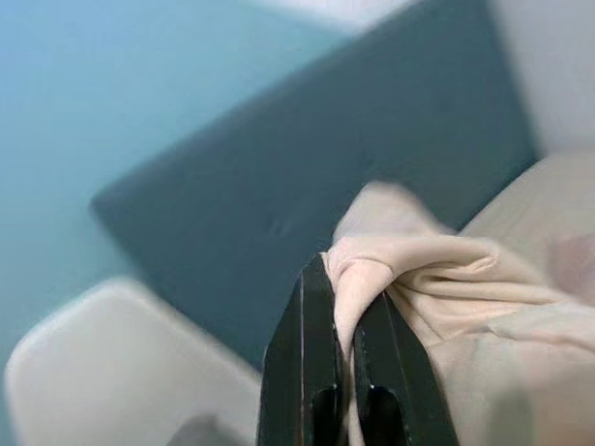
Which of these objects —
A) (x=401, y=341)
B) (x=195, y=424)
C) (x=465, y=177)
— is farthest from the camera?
(x=465, y=177)

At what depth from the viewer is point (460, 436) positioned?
2.75 inches

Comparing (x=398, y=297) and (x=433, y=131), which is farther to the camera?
(x=433, y=131)

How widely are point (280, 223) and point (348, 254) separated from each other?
0.636 metres

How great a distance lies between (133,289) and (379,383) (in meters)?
0.653

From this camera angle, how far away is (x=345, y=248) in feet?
0.309

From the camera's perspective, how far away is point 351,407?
7.1 centimetres

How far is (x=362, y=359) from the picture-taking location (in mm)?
70

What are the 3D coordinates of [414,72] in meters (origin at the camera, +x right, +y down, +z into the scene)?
(0.246, -0.317, 0.815)

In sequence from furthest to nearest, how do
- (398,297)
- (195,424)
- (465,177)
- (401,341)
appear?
1. (465,177)
2. (195,424)
3. (398,297)
4. (401,341)

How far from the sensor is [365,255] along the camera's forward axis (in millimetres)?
89

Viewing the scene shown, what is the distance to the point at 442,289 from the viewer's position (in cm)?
9.8

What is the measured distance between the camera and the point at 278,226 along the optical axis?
723 mm

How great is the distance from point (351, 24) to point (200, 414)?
0.811 meters

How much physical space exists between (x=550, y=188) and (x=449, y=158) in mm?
219

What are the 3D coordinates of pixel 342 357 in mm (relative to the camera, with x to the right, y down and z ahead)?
(8, 24, 71)

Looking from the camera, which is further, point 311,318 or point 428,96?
point 428,96

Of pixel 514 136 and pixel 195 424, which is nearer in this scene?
pixel 195 424

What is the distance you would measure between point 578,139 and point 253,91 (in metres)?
0.696

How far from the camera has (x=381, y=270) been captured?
0.085 m

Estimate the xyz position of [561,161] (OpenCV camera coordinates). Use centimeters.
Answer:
(59.8, -14.0, 87.8)

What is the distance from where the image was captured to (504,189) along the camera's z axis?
2.959ft

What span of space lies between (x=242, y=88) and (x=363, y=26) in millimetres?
305
